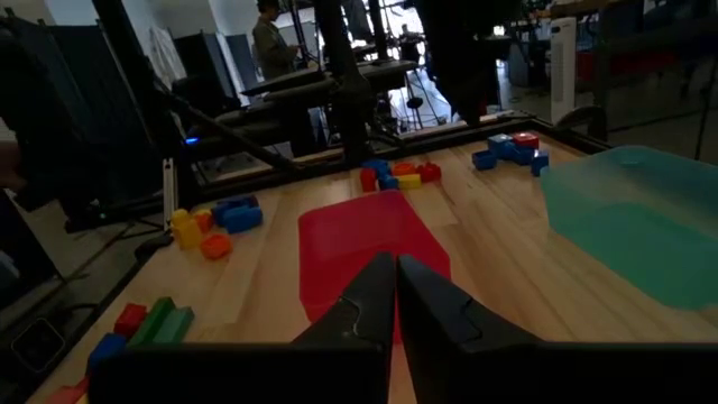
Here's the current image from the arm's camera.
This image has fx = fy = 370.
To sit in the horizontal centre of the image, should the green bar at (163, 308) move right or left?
right
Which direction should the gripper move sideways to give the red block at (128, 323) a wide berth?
right
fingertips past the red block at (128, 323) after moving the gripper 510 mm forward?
Yes.
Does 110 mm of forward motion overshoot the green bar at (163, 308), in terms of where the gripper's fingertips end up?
No.
